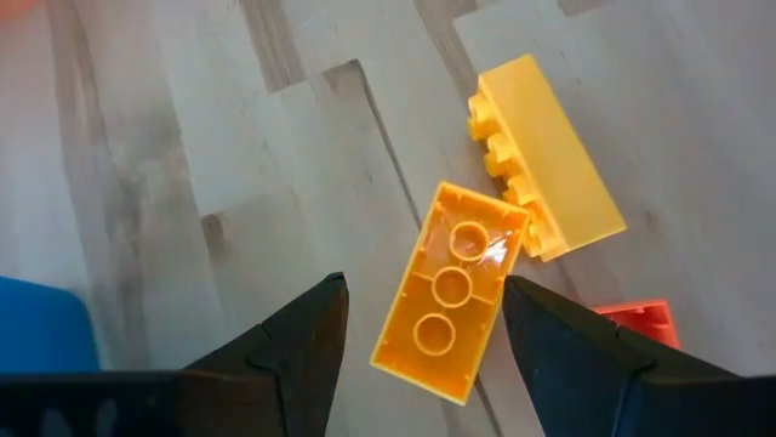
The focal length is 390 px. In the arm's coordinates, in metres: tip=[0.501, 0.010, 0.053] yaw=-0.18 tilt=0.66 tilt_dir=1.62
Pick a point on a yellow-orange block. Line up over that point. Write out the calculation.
Yellow-orange block: pixel (449, 291)
Going straight down, the gripper lands at: (433, 298)
Offset right in the image: about 0.005 m
Offset up in the image: about 0.002 m
Image right, in the arm's axes = (cos(yaw), sin(yaw)) = (cos(-0.18), sin(-0.18)) = (0.984, -0.179)
Image up, in the arm's axes = (-sin(yaw), cos(yaw)) = (0.179, 0.984)
Move = offset right * image right + offset up * image up = 0.005 * (0.984, -0.179) + 0.002 * (0.179, 0.984) = (0.005, 0.001) m
New position = tip + move = (0.501, 0.010) + (0.005, 0.001) = (0.506, 0.011) m
Distance to move = sqrt(0.005^2 + 0.001^2) = 0.005 m
Already lined up (within 0.02 m)? 0.005 < 0.02, so yes
